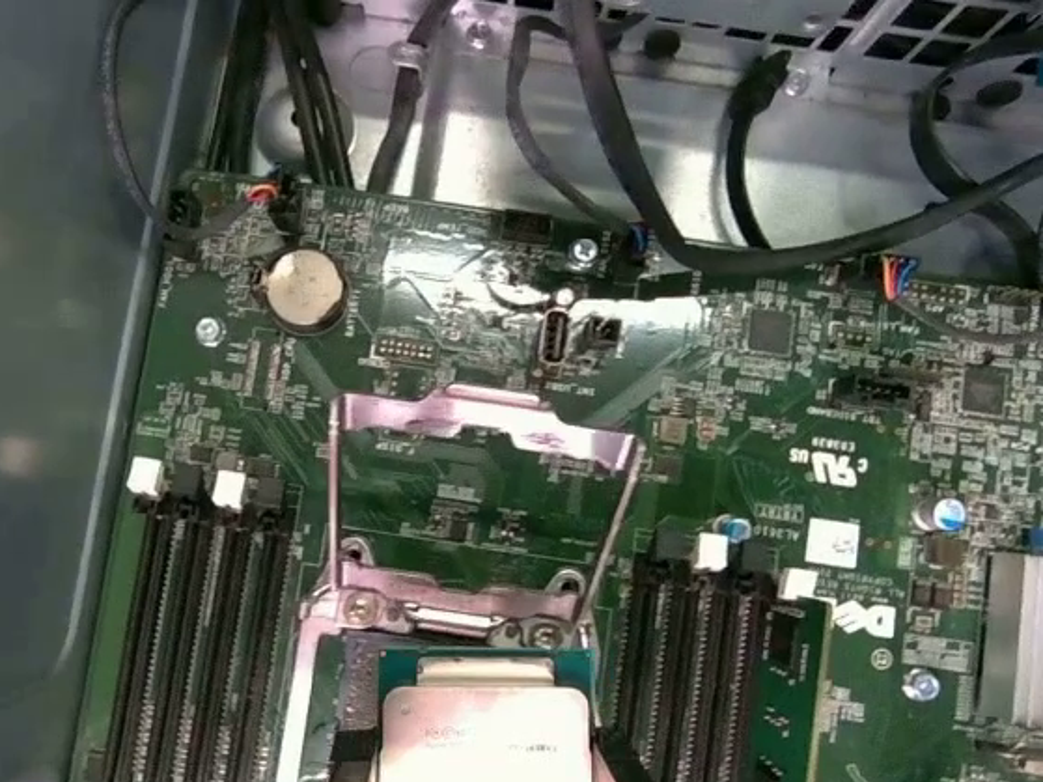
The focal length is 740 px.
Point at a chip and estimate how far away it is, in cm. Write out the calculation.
Location: (987, 383)
Endpoints: (982, 413), (987, 366)
Size in the image = √((987 − 982)² + (413 − 366)²) = 47 px
Physical size ≈ 1.2 cm
Distance from the camera = focal length × physical size ÷ size in the image = 740 × 1.2 ÷ 47 = 18.9 cm
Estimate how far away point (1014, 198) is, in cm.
19.7
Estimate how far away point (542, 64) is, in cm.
21.4
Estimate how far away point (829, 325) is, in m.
0.195
